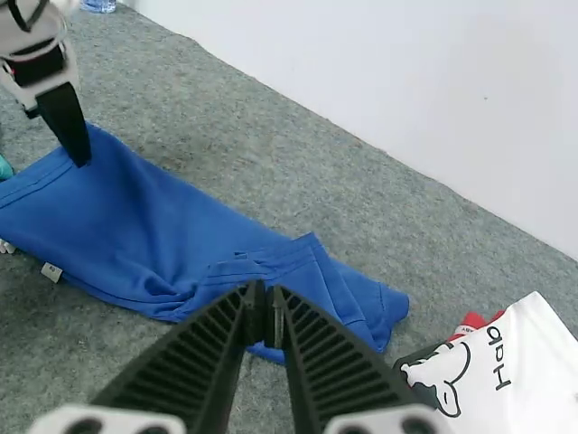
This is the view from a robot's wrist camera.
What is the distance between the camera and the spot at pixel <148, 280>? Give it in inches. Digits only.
12.3
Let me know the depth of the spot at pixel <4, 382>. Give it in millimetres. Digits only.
249
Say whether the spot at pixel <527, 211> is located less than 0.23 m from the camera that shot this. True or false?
false
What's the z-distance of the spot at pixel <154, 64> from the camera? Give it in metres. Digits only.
0.534
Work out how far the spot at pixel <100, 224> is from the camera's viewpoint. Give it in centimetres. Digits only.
34.0
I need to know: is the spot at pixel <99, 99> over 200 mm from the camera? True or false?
true
